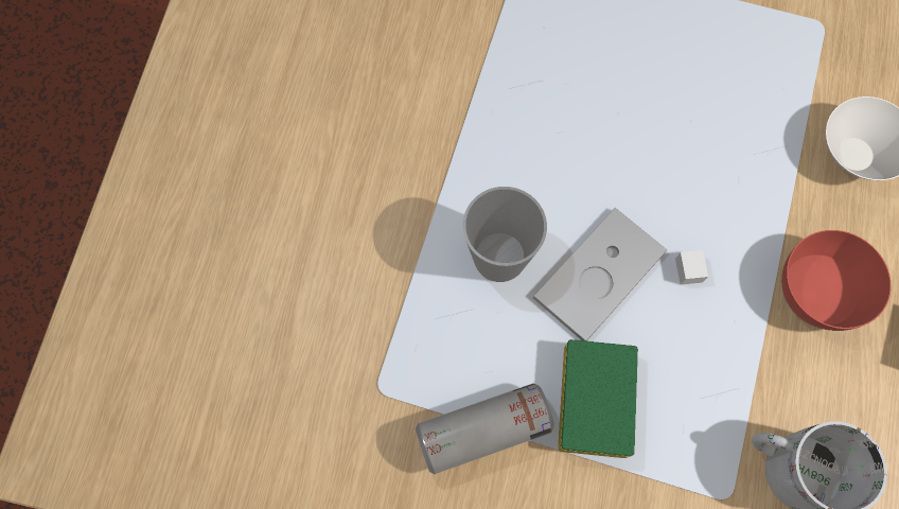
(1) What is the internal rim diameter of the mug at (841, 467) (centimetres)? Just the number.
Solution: 8
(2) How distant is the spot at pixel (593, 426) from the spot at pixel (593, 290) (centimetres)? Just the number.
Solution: 15
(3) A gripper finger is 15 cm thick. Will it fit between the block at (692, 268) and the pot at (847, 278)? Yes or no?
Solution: no
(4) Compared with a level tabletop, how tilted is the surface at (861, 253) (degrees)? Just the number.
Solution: 77
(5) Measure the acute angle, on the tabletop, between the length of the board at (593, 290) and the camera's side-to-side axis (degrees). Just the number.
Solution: 47
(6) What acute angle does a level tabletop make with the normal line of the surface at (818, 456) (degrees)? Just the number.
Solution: 90
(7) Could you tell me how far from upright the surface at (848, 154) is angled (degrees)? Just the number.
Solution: 90
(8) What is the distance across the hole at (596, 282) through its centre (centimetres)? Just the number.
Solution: 4
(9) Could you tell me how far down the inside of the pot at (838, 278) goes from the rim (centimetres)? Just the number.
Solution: 4
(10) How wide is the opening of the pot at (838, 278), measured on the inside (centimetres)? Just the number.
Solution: 11
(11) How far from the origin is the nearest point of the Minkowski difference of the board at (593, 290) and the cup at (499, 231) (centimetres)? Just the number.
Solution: 3
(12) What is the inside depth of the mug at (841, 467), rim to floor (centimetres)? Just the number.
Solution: 9
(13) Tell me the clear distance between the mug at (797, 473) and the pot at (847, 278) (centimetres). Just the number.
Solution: 10
